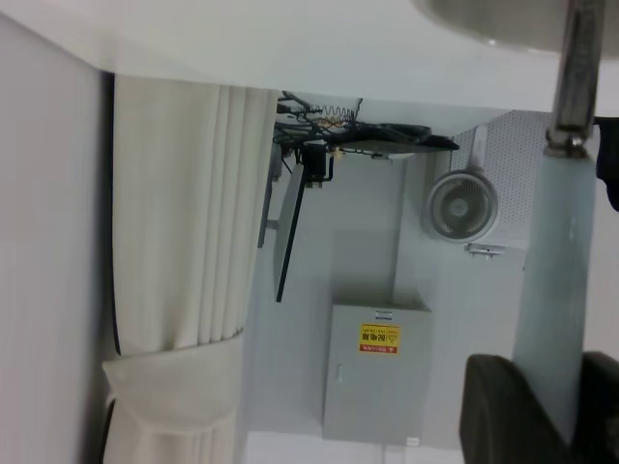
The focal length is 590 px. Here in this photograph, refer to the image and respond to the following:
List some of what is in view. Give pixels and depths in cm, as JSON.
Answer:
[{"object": "spoon", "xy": [555, 290], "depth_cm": 11.9}]

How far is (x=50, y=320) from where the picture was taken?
618 millimetres

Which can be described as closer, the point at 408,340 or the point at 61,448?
the point at 61,448

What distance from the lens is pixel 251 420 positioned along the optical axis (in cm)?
362.9

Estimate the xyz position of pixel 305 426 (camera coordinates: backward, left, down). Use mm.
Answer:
(-3600, -4, 1154)

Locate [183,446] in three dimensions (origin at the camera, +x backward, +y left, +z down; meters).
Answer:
(-0.750, 0.153, 0.264)

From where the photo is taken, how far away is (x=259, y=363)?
11.735 feet

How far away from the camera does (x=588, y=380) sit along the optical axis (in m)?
0.117

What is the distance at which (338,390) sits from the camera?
11.552ft

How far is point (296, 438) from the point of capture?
3611 mm

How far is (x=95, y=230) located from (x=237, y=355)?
246mm

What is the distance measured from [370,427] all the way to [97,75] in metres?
3.205

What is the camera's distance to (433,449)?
139.44 inches

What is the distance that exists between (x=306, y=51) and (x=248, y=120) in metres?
0.242

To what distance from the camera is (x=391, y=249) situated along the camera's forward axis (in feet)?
11.246

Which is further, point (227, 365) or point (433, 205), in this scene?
point (433, 205)

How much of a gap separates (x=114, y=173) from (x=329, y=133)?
1.245 metres

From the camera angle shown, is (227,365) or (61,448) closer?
(61,448)
